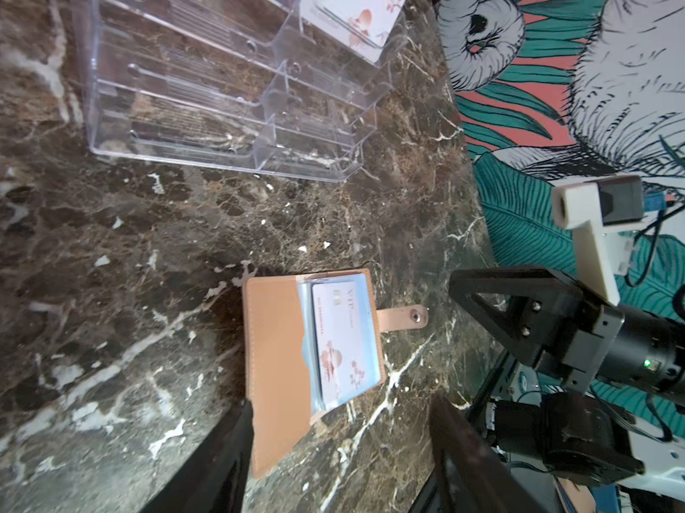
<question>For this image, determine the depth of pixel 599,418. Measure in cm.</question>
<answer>I'd say 34.8 centimeters.</answer>
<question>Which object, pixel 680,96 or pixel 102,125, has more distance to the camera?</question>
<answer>Pixel 680,96.</answer>
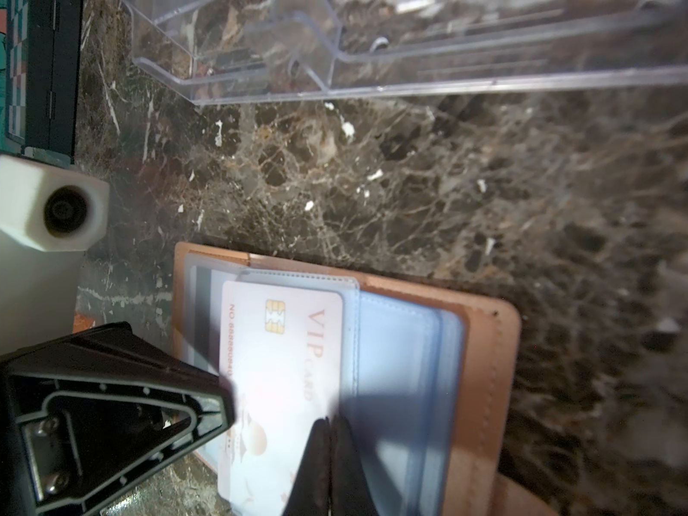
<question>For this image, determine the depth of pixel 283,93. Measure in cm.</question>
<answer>I'd say 11.8 centimeters.</answer>
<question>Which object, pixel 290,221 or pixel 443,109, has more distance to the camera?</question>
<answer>Pixel 290,221.</answer>
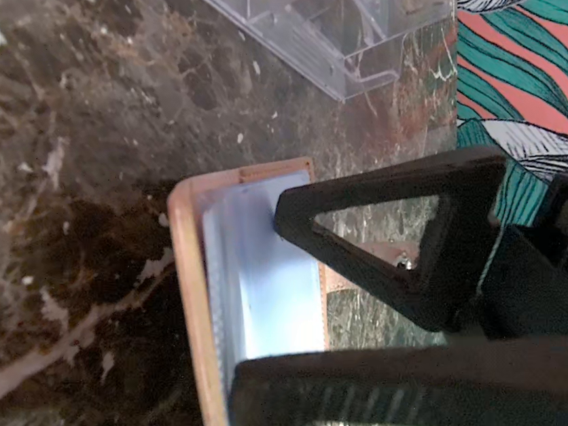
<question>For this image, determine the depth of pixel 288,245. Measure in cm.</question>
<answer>I'd say 18.5 centimeters.</answer>
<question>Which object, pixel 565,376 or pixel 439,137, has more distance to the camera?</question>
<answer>Pixel 439,137.</answer>
